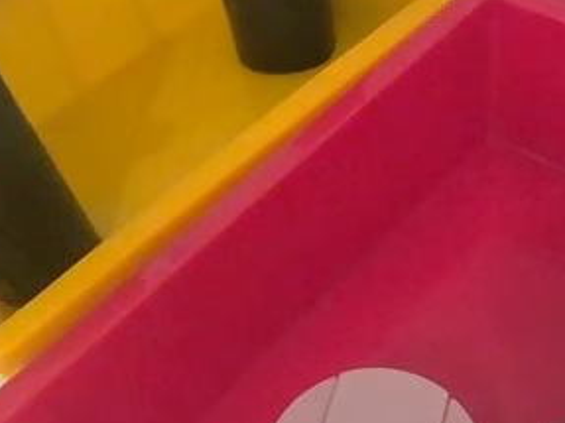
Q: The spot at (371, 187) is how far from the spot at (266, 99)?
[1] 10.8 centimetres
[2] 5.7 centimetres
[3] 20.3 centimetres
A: [1] 10.8 centimetres
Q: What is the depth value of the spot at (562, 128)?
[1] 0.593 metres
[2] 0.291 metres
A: [2] 0.291 metres
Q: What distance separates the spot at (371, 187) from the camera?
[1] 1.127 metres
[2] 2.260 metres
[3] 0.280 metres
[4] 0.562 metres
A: [3] 0.280 metres
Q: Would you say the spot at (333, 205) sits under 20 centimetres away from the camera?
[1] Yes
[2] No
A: [2] No
